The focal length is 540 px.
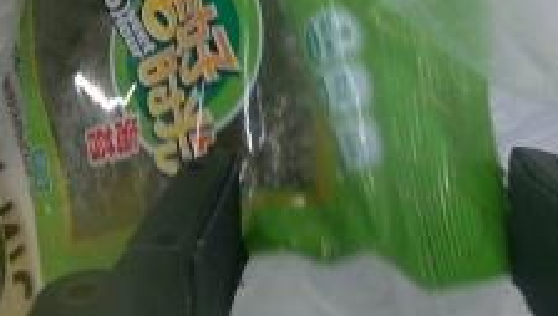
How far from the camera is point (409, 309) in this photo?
5.98 inches

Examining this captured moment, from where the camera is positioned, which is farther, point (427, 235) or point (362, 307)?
point (362, 307)

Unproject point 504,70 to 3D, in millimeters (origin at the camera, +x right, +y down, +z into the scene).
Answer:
(73, -28, 169)

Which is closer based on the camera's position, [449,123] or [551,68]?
[449,123]

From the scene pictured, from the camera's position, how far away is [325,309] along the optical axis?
0.531 ft

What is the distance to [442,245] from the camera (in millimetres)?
88

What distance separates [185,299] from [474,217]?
0.161 ft

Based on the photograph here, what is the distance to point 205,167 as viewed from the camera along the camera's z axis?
0.095 m

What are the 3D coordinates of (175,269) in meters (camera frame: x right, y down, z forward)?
(-0.013, 0.015, 0.072)

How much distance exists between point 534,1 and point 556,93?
34 mm

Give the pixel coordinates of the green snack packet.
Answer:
(260, 70)

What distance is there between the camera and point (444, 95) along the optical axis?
91mm

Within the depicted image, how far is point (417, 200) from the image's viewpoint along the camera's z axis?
9.0cm

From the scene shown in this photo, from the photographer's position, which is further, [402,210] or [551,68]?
[551,68]

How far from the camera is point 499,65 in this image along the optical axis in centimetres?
16.9

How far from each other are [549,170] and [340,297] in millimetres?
90

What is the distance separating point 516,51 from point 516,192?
98mm

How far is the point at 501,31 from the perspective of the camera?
17.3cm
